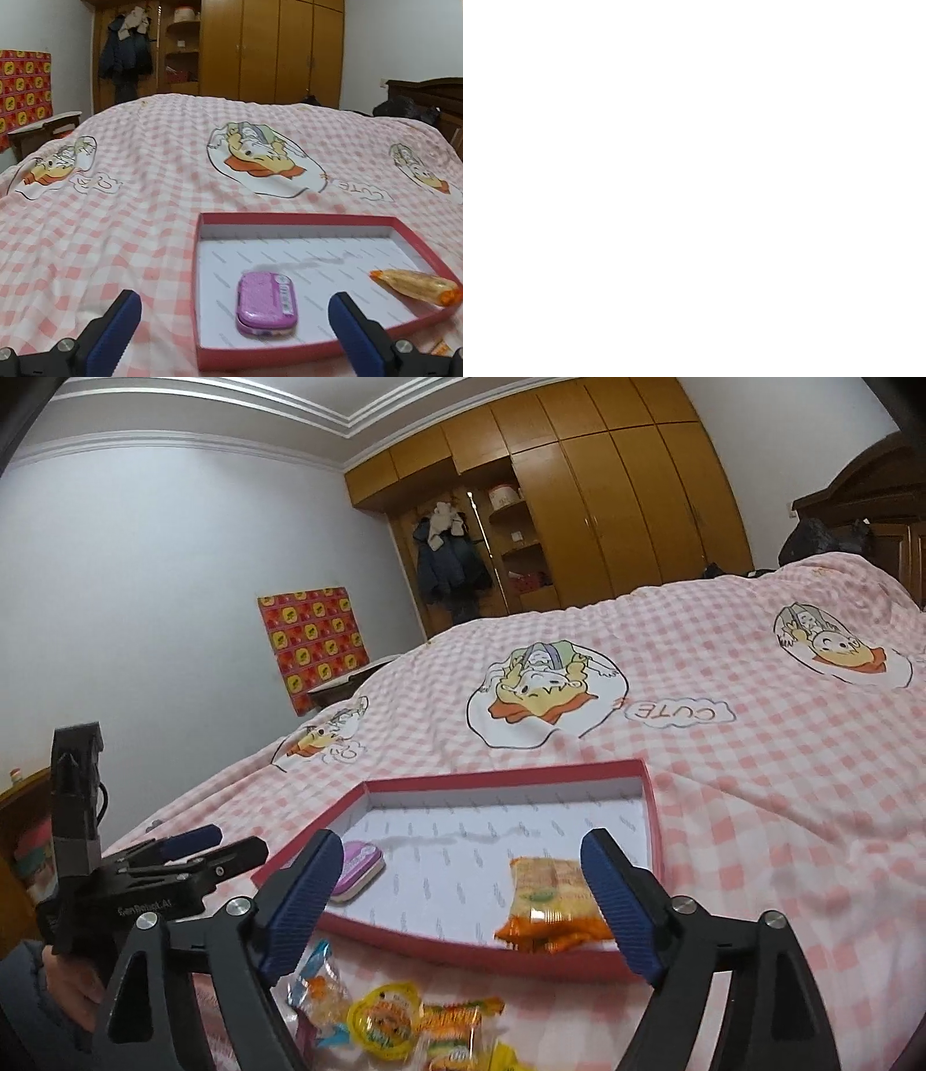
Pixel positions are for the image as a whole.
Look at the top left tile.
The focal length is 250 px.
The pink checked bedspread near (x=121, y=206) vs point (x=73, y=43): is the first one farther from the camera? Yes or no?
No.
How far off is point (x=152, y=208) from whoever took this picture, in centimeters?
~35.4 centimeters.
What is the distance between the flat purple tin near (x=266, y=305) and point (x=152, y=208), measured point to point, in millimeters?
~239 millimeters.
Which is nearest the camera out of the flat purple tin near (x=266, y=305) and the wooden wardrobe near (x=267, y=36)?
The flat purple tin.
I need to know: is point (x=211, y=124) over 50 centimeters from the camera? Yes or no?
Yes.
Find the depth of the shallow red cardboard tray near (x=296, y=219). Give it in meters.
~0.297 meters.
